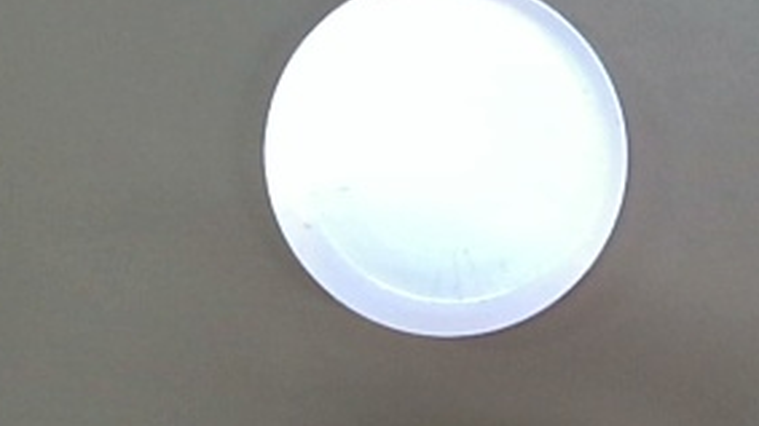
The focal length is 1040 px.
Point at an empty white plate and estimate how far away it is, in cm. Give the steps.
Position in the image: (443, 154)
Edges: (264, 155), (626, 155)
Apparent size = 626 - 264 = 362 px
Physical size ~ 18.6 cm
Distance = focal length * physical size / apparent size = 1040 * 18.6 / 362 = 53.4 cm
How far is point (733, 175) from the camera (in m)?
0.54
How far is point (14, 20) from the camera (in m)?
0.55
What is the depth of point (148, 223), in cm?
55.6
